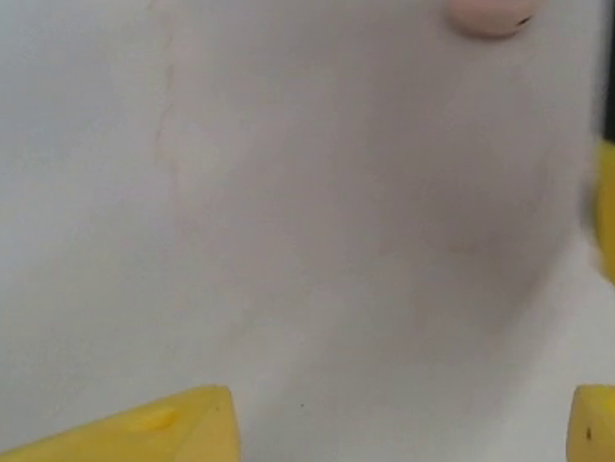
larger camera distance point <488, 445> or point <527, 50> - Point <527, 50>
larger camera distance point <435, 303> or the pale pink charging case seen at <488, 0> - The pale pink charging case seen at <488, 0>
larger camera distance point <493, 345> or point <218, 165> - Point <218, 165>
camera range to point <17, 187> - 28.0 cm
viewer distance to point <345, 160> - 28.4 cm
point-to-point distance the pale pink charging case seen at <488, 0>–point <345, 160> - 12.1 cm
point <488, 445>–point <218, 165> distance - 15.2 cm
